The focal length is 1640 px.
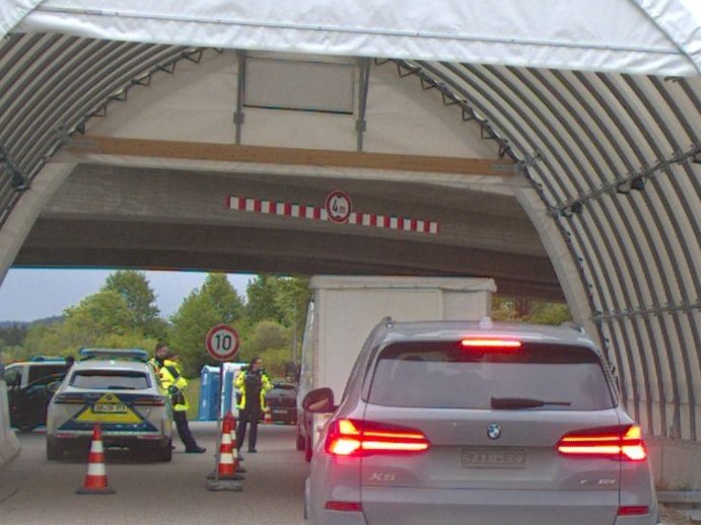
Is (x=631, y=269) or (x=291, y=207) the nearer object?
(x=631, y=269)

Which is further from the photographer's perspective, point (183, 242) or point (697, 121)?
point (183, 242)

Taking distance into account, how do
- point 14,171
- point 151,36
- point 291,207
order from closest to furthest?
point 151,36 < point 14,171 < point 291,207

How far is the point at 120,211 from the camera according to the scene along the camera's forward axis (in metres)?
36.8

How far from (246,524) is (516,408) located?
7.60m

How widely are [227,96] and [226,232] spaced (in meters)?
18.0

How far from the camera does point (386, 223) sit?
133 ft

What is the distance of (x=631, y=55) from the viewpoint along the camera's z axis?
54.0 ft

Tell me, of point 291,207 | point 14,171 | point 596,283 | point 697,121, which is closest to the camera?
point 697,121

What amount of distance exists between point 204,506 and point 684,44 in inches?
271

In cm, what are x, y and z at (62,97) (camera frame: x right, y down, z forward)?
(-381, -208, 2267)

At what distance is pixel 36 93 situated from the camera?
20842mm

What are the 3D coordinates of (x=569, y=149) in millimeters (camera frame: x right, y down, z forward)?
(3156, -1567, 23611)

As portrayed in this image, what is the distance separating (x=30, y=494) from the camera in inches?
756

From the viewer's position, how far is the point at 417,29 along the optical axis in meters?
16.3

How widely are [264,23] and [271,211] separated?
22713mm

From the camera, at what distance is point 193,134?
26098 mm

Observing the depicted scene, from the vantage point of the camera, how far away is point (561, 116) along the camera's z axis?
2288cm

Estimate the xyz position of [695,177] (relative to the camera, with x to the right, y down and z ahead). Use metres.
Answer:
(4.13, -0.98, 19.40)

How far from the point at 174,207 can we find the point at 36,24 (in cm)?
2161

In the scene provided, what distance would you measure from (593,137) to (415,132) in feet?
15.7

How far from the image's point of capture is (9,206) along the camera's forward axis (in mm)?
24925
